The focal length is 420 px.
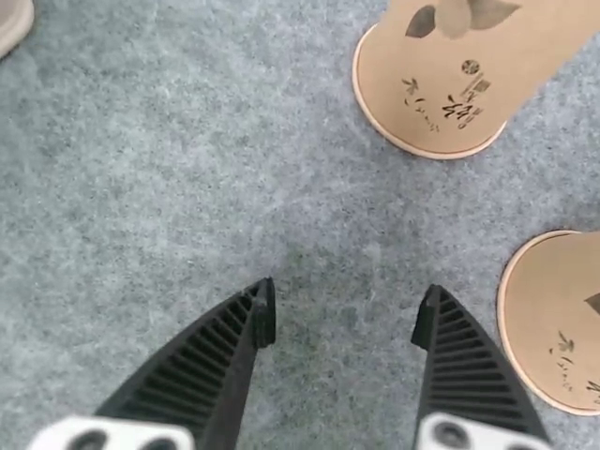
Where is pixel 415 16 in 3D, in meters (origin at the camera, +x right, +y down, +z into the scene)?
(0.039, -0.066, 0.138)

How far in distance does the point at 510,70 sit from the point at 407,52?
0.112 ft

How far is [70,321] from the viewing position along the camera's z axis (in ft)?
0.487

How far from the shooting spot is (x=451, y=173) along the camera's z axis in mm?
183

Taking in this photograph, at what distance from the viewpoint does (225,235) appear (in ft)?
0.530

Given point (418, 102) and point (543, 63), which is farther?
point (418, 102)

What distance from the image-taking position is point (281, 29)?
187 mm

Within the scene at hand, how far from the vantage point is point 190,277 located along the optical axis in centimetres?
15.6

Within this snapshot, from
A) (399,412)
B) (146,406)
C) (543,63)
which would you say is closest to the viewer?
(146,406)

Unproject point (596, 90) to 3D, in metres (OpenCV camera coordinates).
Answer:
(0.144, -0.062, 0.203)

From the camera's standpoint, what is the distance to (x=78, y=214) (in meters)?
0.157

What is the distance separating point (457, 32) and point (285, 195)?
0.081m

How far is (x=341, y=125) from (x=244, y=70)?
0.154 ft

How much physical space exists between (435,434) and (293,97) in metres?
0.141

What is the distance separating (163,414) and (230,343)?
0.025 meters

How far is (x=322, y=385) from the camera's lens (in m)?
0.154

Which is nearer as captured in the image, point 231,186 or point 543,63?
point 543,63

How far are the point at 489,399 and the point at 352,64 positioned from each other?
145 mm

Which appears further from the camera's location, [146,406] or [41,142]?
[41,142]

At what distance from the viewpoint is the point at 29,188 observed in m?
0.156

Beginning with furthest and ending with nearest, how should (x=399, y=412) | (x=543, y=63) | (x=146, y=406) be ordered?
(x=399, y=412)
(x=543, y=63)
(x=146, y=406)

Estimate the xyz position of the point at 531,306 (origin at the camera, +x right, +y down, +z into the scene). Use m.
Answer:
(0.089, 0.032, 0.161)

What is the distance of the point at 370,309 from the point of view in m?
0.162
